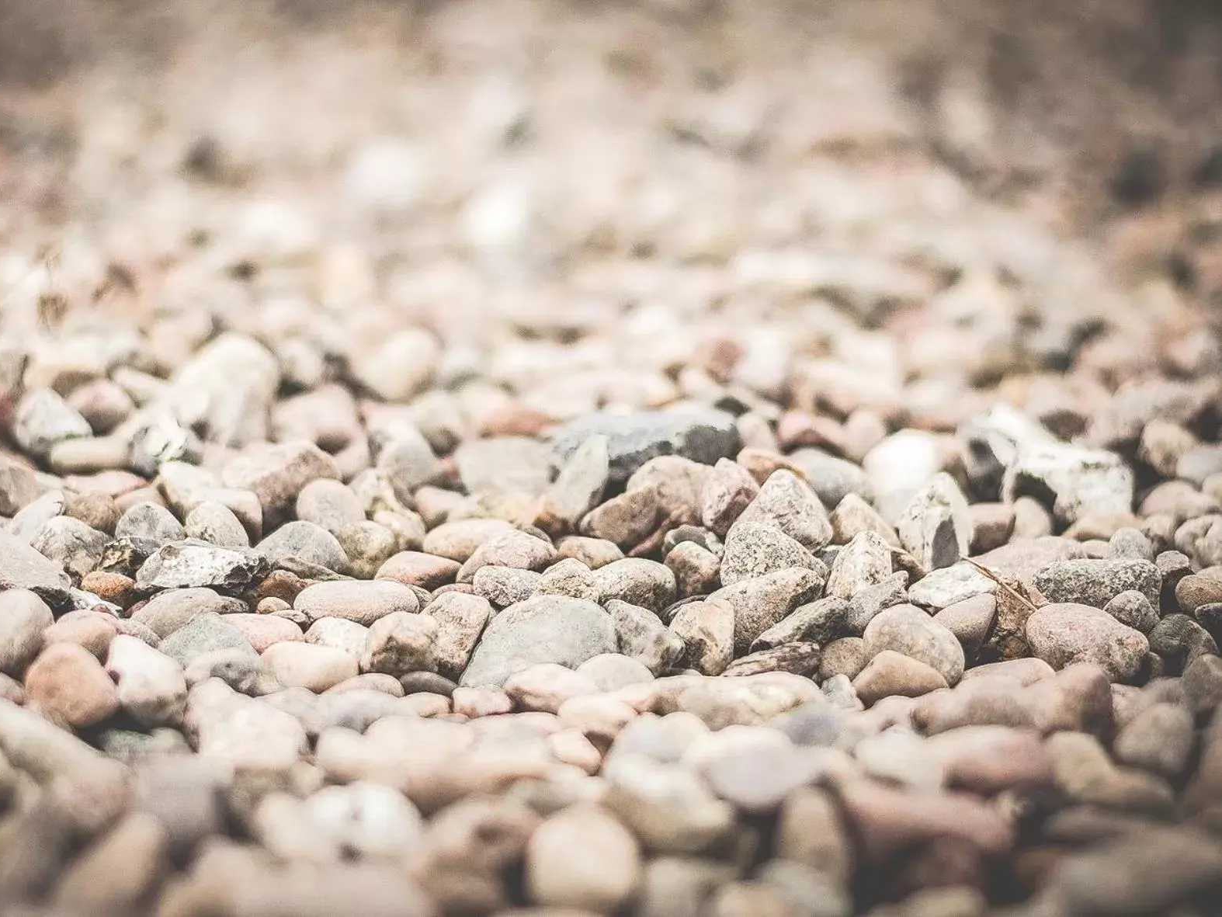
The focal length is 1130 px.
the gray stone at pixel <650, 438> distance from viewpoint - 359 mm.
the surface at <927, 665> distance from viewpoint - 284 mm.
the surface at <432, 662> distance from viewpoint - 296 mm.
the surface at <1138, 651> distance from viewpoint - 288 mm.
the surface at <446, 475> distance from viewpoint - 384 mm.
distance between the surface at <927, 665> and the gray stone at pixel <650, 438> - 112 mm.
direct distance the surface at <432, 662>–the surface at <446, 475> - 100 mm.
